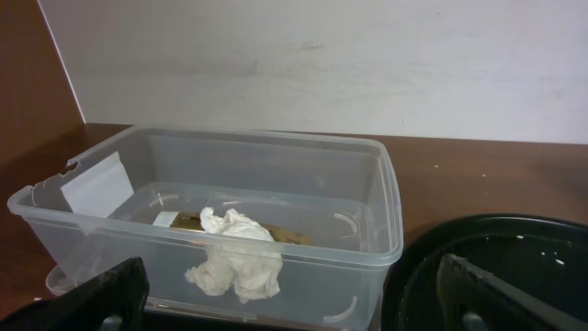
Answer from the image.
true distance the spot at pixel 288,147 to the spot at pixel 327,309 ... 18.9 centimetres
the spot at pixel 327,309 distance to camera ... 24.0 centimetres
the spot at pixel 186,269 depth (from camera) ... 23.6 centimetres
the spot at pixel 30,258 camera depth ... 32.2 centimetres
